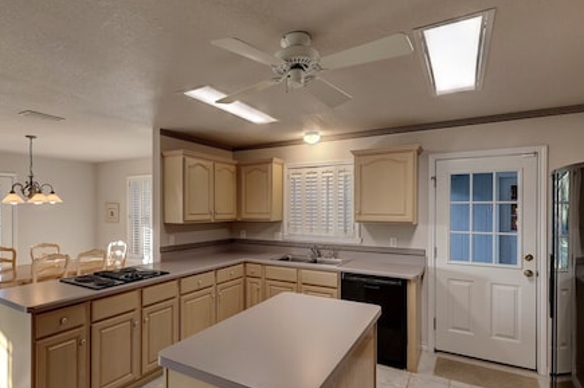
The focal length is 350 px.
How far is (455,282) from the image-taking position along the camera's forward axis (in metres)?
3.82

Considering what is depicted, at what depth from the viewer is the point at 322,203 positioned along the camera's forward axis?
4480mm

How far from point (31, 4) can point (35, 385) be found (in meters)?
2.17

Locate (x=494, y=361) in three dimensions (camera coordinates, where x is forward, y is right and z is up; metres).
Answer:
(3.66, 1.90, -1.62)

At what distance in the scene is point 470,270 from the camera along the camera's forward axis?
3.77 m

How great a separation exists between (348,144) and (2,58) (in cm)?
346

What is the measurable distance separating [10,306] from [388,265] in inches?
135

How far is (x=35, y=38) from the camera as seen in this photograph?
5.53 feet

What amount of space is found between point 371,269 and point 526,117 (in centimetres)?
198

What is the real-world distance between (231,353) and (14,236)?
572 centimetres

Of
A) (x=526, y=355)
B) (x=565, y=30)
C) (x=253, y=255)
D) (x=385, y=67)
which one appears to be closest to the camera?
(x=565, y=30)

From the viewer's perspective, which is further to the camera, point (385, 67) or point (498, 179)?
point (498, 179)

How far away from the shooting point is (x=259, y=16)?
1.65 m

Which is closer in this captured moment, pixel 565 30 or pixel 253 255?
pixel 565 30

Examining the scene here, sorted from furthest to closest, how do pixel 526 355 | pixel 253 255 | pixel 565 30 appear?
pixel 253 255, pixel 526 355, pixel 565 30

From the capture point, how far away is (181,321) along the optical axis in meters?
3.16

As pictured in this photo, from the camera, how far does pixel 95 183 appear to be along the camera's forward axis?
6.59m

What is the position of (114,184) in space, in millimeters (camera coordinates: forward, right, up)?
(6363, -3468, 183)

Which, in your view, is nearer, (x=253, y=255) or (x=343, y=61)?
(x=343, y=61)

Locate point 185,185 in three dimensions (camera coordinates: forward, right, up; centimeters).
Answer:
(371, -118, 9)

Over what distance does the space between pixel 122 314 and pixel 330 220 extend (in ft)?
8.68

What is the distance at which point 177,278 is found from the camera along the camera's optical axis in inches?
122

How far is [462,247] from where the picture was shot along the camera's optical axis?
150 inches
